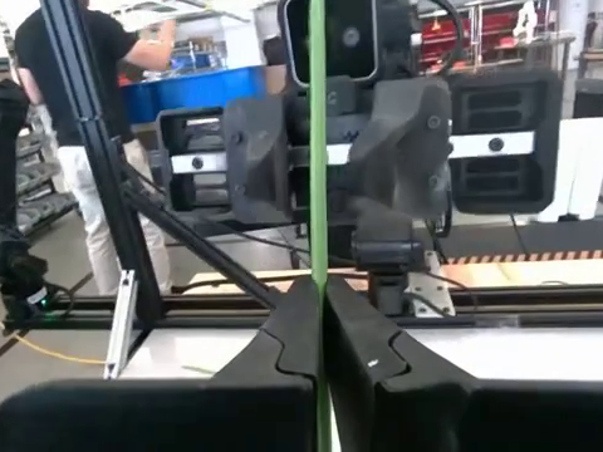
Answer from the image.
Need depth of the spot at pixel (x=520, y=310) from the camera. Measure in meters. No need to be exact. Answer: 0.55 m.
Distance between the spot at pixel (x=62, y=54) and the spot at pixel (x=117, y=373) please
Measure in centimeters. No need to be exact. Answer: 41 cm.
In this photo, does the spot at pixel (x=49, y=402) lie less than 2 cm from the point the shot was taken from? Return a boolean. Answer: False
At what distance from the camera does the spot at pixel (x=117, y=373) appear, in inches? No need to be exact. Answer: 21 in.
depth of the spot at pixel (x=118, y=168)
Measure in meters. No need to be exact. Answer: 0.53 m.
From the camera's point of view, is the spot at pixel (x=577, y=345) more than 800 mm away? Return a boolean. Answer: False
